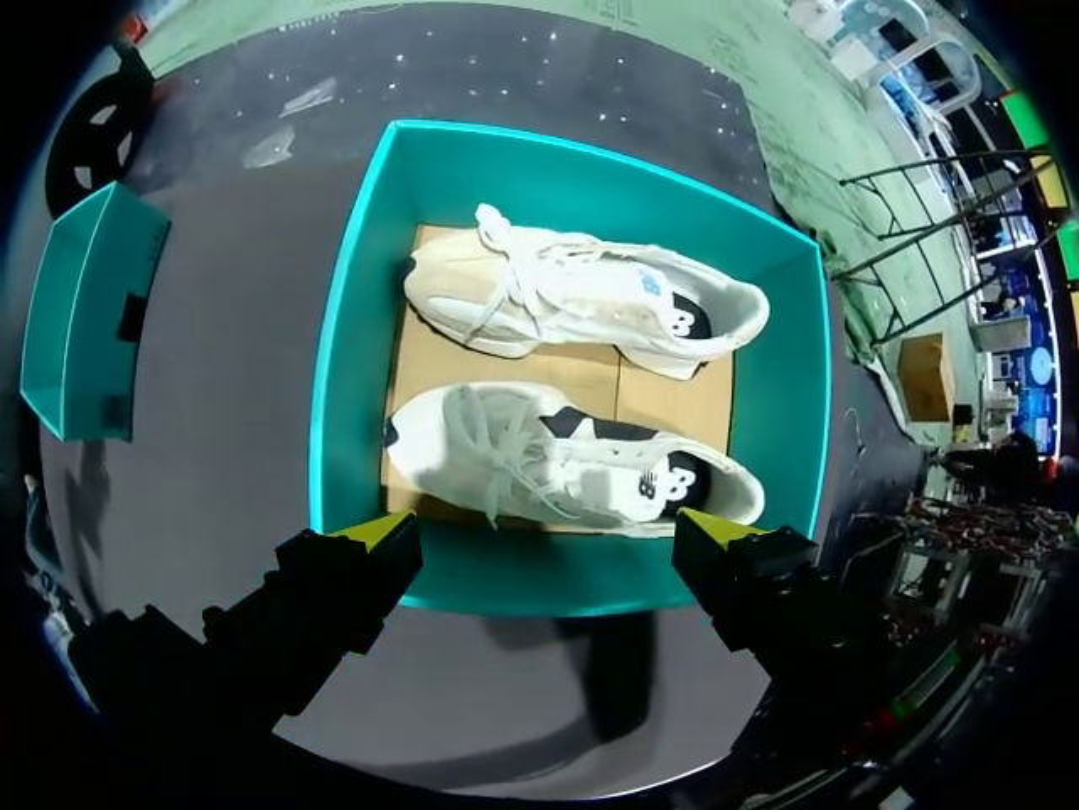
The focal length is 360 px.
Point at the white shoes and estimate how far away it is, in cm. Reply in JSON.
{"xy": [574, 458], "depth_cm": 22.6}
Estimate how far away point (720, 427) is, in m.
0.36
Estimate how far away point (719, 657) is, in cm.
36.1
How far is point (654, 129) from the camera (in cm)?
128.4
